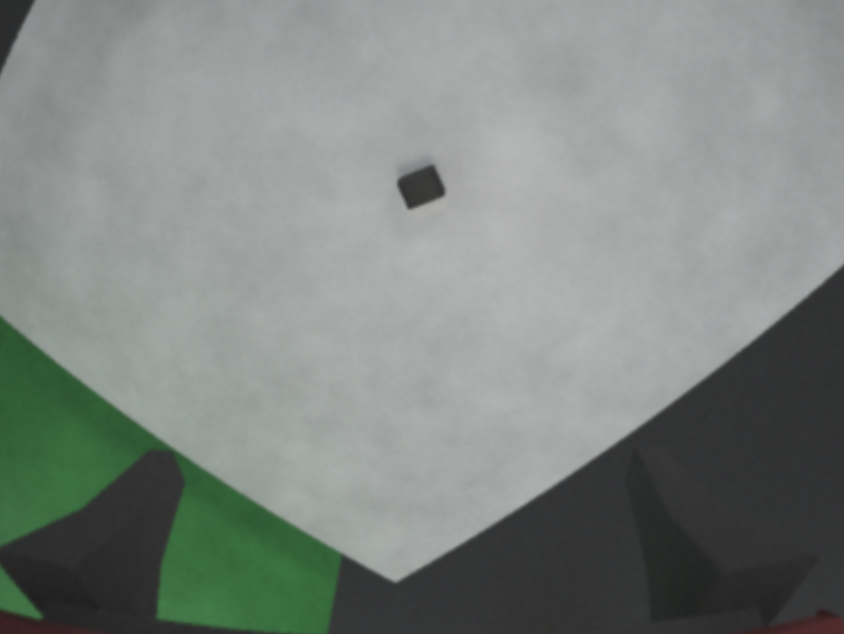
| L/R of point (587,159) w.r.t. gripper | Right. |
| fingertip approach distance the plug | 10.5 in. |
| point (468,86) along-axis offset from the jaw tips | 11.2 in. |
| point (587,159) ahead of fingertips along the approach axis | 11.0 in. |
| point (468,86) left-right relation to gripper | Right. |
